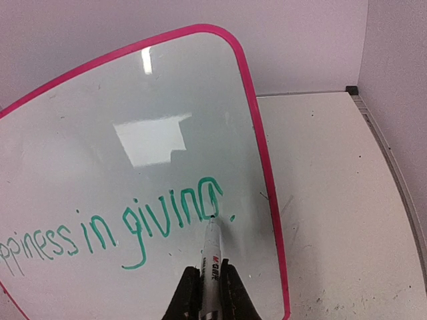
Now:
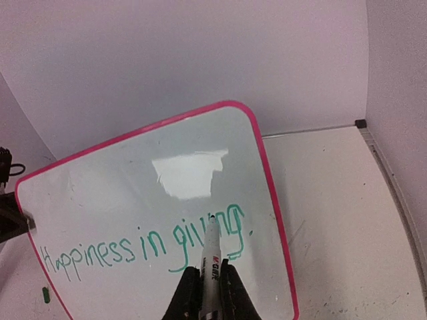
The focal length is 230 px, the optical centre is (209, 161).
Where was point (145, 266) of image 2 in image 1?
[92, 260]
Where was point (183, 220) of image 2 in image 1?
[135, 200]
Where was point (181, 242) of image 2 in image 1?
[134, 230]
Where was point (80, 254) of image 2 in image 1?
[17, 244]
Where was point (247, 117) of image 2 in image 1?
[230, 48]
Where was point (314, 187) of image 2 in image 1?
[302, 157]
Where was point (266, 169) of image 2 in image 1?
[257, 126]
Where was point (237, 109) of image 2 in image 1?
[217, 37]
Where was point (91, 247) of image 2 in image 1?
[27, 235]
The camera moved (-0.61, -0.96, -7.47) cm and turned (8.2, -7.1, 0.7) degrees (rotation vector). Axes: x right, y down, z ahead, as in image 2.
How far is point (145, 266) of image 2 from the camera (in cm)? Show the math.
Same point in image 1: (92, 260)
Lens distortion: too large to triangulate
Depth ~ 24.4 cm
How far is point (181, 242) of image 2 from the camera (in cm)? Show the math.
Same point in image 1: (134, 230)
Lens distortion: too large to triangulate
Depth ~ 23.4 cm
